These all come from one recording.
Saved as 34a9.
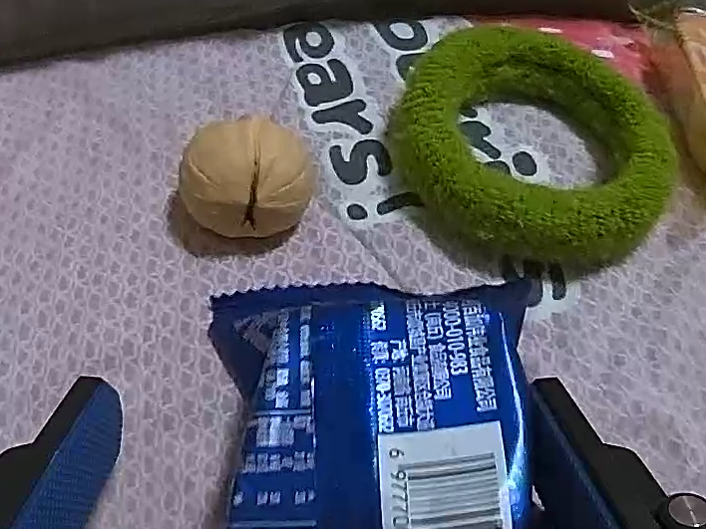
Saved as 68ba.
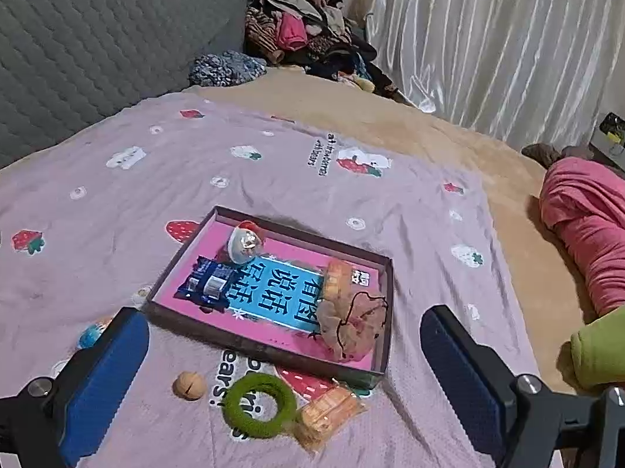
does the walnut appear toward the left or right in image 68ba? left
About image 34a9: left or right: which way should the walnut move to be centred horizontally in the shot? right
